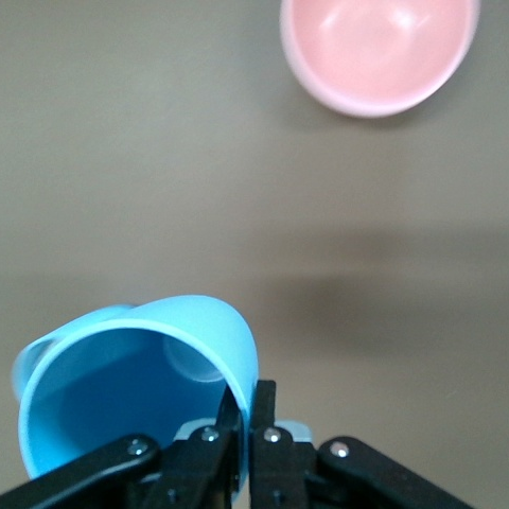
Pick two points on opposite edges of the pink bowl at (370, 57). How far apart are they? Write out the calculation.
Physical size ≈ 12.7 cm
Edges: (286, 58), (462, 58)
Apparent size = 462 − 286 = 176 px
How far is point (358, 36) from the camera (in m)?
0.334
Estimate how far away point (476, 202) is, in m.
0.368
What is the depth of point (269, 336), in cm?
40.6
